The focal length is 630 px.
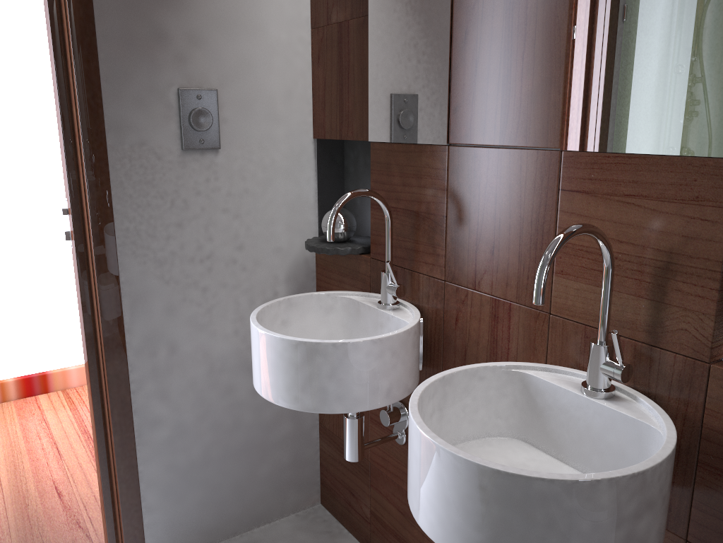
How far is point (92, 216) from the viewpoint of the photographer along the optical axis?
162cm

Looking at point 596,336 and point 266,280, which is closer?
point 596,336

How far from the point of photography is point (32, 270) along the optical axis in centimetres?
301

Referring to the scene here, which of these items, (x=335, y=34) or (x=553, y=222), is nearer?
(x=553, y=222)

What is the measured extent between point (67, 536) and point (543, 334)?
1.71 meters

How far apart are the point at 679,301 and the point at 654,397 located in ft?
0.58

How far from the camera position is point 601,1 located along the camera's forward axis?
1050 millimetres

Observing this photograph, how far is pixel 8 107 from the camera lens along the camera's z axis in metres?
2.83

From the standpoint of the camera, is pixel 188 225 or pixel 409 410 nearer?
pixel 409 410

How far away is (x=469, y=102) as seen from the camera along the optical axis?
1346 mm

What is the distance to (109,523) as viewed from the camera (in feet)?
6.19

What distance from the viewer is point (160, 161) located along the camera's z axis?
1.69 meters

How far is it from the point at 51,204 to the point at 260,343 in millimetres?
2069

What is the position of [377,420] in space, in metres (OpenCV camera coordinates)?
(0.05, 0.43, 1.83)

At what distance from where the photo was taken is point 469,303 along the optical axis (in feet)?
4.69

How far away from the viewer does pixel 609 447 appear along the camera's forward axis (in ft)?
3.49

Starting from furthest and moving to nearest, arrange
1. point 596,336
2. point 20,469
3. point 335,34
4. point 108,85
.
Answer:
1. point 20,469
2. point 335,34
3. point 108,85
4. point 596,336

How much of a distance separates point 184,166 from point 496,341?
968mm

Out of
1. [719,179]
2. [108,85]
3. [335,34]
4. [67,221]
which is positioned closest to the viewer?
[719,179]

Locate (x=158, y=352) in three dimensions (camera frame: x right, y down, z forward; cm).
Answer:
(-58, 23, 179)

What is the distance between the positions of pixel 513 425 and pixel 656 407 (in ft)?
0.95

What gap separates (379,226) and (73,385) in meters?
2.25

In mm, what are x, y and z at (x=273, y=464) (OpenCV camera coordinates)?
(-293, 641, 2085)
